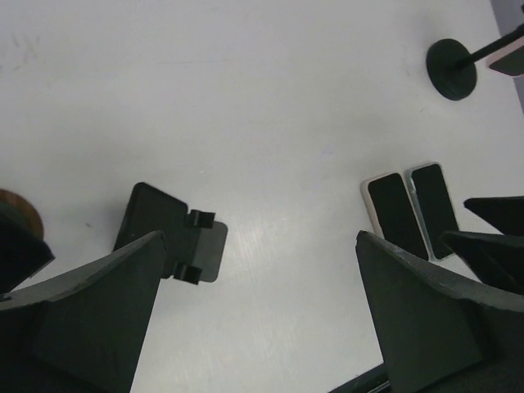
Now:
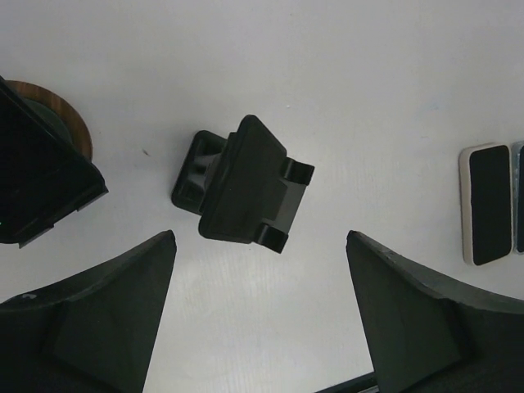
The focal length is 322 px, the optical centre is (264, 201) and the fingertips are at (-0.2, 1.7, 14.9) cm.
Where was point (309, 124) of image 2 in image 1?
[224, 183]
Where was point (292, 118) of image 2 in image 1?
[208, 180]
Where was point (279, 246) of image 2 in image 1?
[195, 278]
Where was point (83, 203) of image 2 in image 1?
[34, 270]
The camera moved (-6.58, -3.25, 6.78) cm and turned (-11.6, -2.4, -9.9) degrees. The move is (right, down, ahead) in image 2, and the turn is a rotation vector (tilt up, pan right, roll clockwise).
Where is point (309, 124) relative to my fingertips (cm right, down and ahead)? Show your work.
Same point in image 1: (224, 183)
Lens distortion: small
Corrected for the turn = (224, 183) rotated by (11.6, 2.4, 9.9) degrees = (246, 111)
Shift in x = 246 - 309 = -63 px
Pixels from centre = 246 - 264 = -18 px
Depth = (focal length * move right - pixels from centre * move ahead) / shift = (322 * (-6.58) - (-18) * 6.78) / (-63) = (-2118.76 - (-122.04)) / (-63) = -1996.72 / (-63) = 31.7 cm
Right of the camera = (x - centre x) * depth / focal length = (309 - 264) * 31.7 / 322 = 4.4 cm
Down from the camera = (y - centre y) * depth / focal length = (124 - 201) * 31.7 / 322 = -7.6 cm
From the fingertips = (right, down, depth) - fingertips = (4.4, -7.6, 31.7) - (-0.2, 1.7, 14.9) = (4.6, -9.3, 16.8) cm
Would closing now pinch that exact spot? no
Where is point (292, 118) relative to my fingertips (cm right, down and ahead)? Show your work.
Same point in image 1: (208, 180)
Lens distortion: small
Corrected for the turn = (208, 180) rotated by (11.6, 2.4, 9.9) degrees = (230, 105)
Shift in x = 230 - 292 = -62 px
Pixels from centre = 230 - 264 = -34 px
Depth = (focal length * move right - pixels from centre * move ahead) / shift = (322 * (-6.58) - (-34) * 6.78) / (-62) = (-2118.76 - (-230.52)) / (-62) = -1888.24 / (-62) = 30.5 cm
Right of the camera = (x - centre x) * depth / focal length = (292 - 264) * 30.5 / 322 = 2.7 cm
Down from the camera = (y - centre y) * depth / focal length = (118 - 201) * 30.5 / 322 = -7.9 cm
From the fingertips = (right, down, depth) - fingertips = (2.7, -7.9, 30.5) - (-0.2, 1.7, 14.9) = (2.9, -9.6, 15.6) cm
Would closing now pinch that exact spot? no
